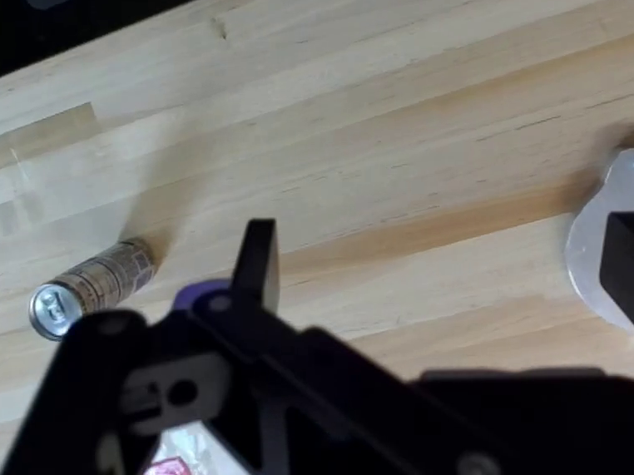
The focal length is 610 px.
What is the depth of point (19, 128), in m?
0.641
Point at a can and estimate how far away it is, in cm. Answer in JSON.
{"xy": [92, 288], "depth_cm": 53.1}
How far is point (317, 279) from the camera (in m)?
0.601
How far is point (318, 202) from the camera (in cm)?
58.8
